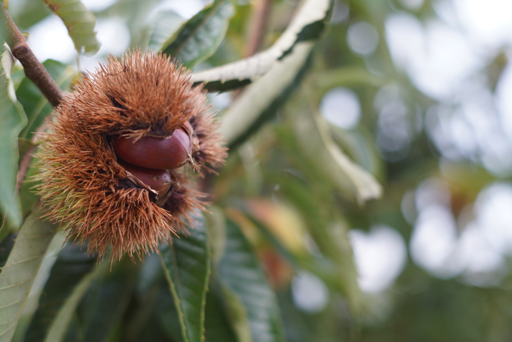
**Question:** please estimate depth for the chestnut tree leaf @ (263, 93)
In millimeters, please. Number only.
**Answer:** 203

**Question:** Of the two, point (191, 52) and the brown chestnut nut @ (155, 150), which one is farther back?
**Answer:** point (191, 52)

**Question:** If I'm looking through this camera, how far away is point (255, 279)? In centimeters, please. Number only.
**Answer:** 21.7

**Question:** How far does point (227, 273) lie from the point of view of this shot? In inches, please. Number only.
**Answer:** 8.6

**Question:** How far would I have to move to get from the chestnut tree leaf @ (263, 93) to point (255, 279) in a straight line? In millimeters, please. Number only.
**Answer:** 89

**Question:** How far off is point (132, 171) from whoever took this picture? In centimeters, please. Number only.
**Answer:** 14.1

